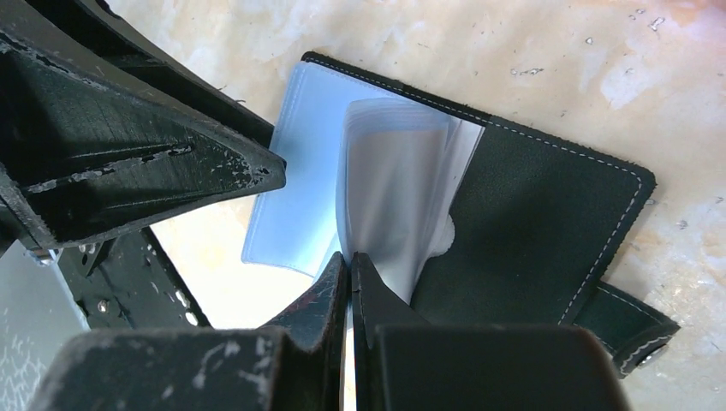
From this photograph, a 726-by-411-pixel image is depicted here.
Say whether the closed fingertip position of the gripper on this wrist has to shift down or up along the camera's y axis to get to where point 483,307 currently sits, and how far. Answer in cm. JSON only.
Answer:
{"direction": "down", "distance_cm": 2.1}

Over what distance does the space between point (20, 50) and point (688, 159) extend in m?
0.197

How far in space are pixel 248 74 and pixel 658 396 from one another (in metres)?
0.236

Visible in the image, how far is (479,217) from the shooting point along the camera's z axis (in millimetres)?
149

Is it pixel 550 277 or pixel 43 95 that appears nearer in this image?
pixel 43 95

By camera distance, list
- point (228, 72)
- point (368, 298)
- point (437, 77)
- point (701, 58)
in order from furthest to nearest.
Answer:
point (228, 72) > point (437, 77) > point (701, 58) > point (368, 298)

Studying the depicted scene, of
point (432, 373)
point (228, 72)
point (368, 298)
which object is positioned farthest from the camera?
point (228, 72)

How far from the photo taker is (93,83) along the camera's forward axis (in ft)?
0.343

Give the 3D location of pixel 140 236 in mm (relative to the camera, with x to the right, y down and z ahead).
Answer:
(-165, 21, 273)

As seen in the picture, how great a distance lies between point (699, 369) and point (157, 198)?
0.196 metres

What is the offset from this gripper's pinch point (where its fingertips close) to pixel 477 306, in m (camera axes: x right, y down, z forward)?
(0.051, 0.021, 0.005)

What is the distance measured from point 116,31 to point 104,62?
0.087 feet

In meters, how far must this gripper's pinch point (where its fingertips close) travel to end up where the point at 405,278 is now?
0.026

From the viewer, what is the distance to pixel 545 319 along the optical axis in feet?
0.462

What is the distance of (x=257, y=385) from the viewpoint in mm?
31

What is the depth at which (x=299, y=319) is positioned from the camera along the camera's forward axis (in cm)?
8.1

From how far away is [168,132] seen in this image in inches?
4.79

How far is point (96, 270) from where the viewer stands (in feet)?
0.981

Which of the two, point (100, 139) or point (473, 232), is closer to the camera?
point (100, 139)

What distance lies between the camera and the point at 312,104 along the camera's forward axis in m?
0.185

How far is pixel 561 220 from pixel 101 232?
0.541ft

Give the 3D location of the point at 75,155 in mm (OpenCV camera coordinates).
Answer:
(-92, -17, 118)

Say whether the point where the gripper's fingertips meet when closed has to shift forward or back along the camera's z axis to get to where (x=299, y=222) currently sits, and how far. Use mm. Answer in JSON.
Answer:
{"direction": "forward", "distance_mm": 38}

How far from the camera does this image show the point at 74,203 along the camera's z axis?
0.125 metres

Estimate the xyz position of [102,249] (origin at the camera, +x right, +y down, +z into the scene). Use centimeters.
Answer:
(-20.5, 3.3, 28.8)

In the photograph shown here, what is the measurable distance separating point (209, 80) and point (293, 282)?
134mm

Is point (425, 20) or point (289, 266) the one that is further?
point (289, 266)
